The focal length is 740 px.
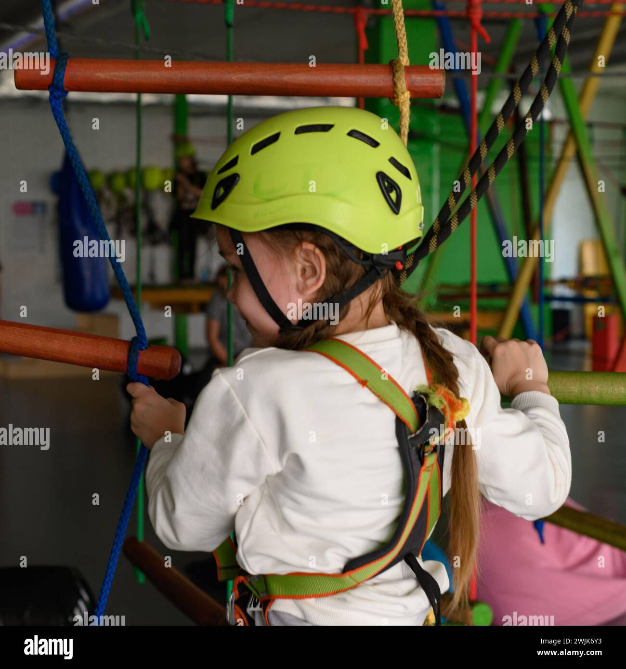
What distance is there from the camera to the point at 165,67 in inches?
36.4

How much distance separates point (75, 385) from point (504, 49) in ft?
18.0

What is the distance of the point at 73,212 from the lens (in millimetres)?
3604

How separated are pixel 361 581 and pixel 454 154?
31.4 feet

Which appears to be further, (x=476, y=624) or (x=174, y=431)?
(x=476, y=624)

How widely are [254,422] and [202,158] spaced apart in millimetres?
9639

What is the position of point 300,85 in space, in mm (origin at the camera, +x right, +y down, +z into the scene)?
(-16, -315, 939)

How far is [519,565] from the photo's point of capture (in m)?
2.26

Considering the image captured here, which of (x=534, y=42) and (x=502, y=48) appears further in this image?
(x=534, y=42)

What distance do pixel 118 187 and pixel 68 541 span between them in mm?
7034

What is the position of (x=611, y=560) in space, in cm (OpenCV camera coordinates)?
(94, 72, 235)

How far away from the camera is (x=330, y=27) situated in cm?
674

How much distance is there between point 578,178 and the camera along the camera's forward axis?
1059cm

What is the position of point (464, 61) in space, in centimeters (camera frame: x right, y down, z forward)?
(32, -58, 157)

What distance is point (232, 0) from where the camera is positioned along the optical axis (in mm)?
1576

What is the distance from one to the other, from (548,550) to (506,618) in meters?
0.82

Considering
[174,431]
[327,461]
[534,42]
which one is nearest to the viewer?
[327,461]

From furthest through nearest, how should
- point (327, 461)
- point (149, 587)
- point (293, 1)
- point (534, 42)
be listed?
1. point (534, 42)
2. point (293, 1)
3. point (149, 587)
4. point (327, 461)

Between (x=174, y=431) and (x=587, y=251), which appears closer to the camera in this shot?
(x=174, y=431)

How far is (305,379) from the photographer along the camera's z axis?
79 centimetres

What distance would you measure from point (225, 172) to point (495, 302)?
22.7 feet

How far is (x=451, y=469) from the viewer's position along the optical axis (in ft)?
3.04

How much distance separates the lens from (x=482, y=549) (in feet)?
7.56
